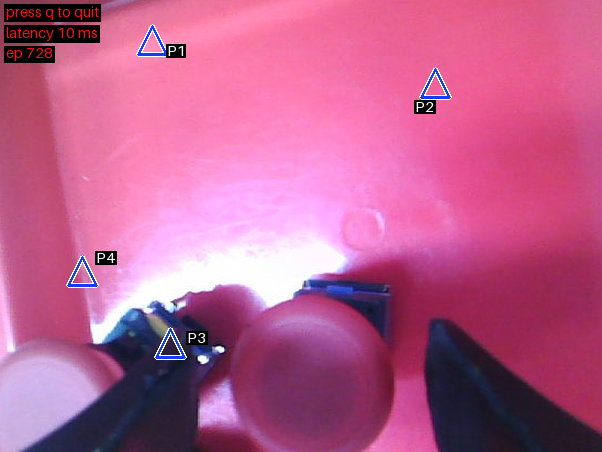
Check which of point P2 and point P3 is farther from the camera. point P2
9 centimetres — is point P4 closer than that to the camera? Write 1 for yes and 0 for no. 0
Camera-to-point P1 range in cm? 21.3 centimetres
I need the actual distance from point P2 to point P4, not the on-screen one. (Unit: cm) 15.3 centimetres
